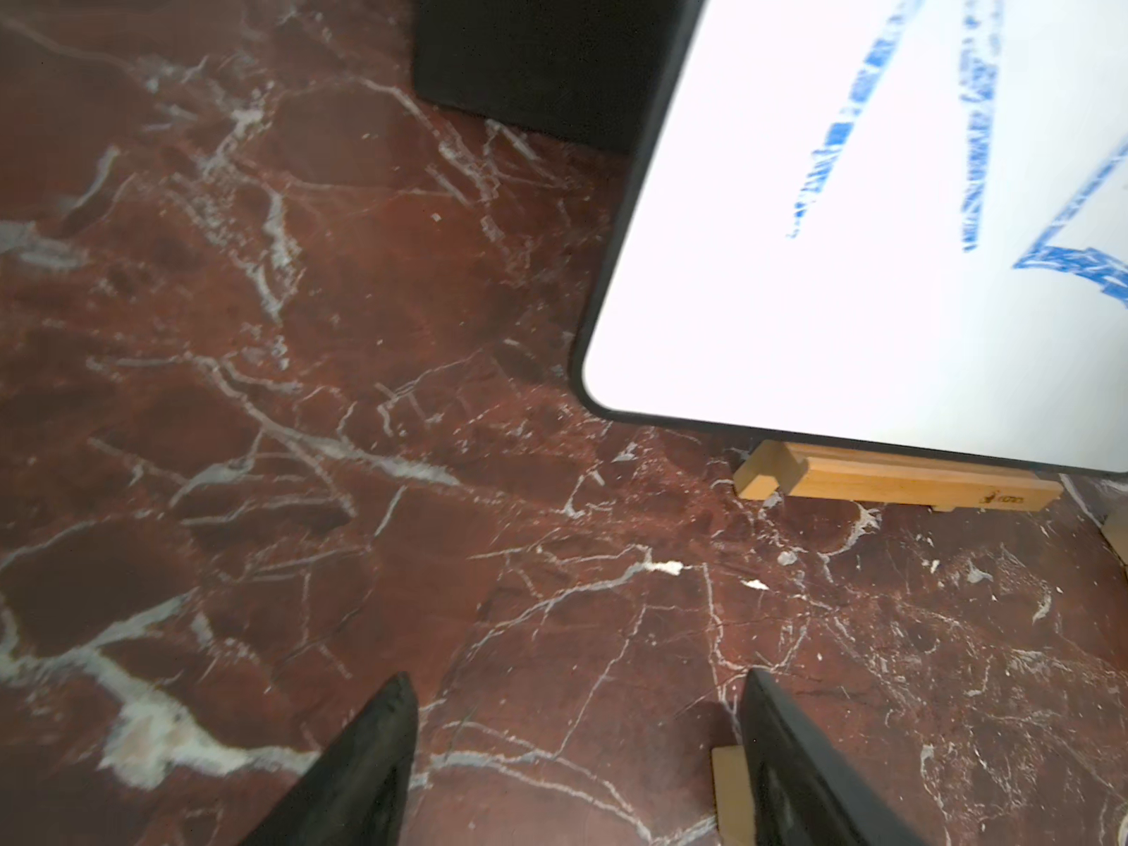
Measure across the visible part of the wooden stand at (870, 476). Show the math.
True size ≈ 19.1 cm
Edges: (738, 468), (1061, 488)
Apparent size = sqrt((1061 - 738)^2 + (488 - 468)^2) = 324 px
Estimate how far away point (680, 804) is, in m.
0.197
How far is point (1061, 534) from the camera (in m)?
0.363
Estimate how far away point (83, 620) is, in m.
0.154
